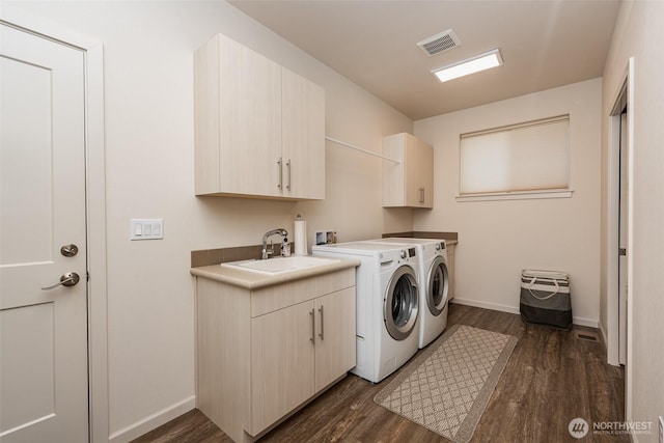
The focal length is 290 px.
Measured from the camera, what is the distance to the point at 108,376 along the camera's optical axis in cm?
144

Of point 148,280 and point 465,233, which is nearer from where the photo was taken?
point 148,280

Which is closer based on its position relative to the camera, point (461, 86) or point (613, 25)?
point (613, 25)

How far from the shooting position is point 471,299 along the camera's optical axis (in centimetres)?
375

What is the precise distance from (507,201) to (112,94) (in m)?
3.82

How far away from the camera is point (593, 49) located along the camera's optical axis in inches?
93.8

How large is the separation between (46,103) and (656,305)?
103 inches

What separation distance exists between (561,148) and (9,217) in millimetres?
4428

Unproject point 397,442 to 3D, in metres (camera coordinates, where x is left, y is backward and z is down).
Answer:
(-0.34, -1.47, 1.13)

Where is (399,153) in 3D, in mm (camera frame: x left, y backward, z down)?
(-801, -3393, -807)

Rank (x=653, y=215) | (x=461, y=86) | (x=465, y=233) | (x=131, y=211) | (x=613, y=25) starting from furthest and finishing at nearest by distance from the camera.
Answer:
(x=465, y=233), (x=461, y=86), (x=613, y=25), (x=131, y=211), (x=653, y=215)

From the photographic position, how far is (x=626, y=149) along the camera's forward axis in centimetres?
216

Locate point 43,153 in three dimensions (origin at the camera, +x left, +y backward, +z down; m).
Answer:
(1.27, -1.26, -0.30)

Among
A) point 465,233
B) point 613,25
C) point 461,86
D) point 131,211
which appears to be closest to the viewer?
point 131,211

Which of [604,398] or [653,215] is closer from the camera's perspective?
[653,215]

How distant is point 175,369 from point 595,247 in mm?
3920

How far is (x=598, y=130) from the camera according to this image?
2.94 metres

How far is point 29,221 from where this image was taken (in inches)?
48.8

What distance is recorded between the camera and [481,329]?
2.93 m

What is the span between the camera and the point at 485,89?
317cm

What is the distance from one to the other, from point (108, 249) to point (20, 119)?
642 mm

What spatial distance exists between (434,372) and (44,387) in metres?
2.23

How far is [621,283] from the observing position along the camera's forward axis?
7.27 ft
